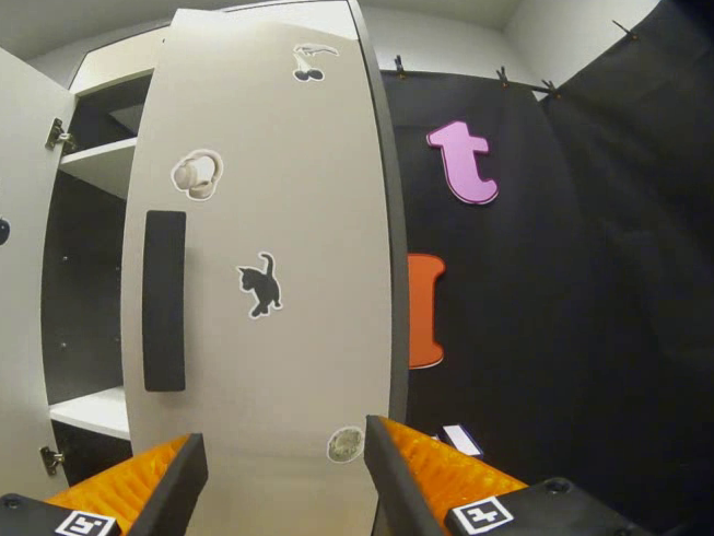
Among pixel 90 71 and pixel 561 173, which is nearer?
pixel 90 71

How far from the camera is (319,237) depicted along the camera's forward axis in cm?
37.7

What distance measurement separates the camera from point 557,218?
3.018 feet

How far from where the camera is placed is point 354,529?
1.092 ft

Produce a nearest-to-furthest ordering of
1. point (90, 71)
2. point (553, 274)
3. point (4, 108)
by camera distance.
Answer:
1. point (4, 108)
2. point (90, 71)
3. point (553, 274)

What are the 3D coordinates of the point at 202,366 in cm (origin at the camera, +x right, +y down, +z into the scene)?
(-16.2, 12.2, 33.6)

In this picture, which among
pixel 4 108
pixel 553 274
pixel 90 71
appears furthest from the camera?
pixel 553 274

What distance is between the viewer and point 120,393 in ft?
1.735

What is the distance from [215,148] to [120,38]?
44.3 cm

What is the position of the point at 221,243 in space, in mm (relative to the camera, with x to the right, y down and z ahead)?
(-147, -32, 361)

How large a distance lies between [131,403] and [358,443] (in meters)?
0.268

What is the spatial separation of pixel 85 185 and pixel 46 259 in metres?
0.185

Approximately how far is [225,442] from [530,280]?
34.34 inches

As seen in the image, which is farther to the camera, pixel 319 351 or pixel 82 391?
pixel 82 391

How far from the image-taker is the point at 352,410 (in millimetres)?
354

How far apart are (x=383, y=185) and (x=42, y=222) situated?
49.9 centimetres

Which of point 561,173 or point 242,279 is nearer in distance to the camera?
point 242,279

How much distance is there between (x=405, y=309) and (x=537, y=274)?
0.695m

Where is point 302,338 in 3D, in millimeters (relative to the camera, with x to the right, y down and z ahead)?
(-56, 84, 358)

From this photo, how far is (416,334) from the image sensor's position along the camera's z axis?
34.17 inches

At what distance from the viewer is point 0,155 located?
25.7 cm

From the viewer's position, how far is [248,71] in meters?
0.400

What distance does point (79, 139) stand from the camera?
16.82 inches
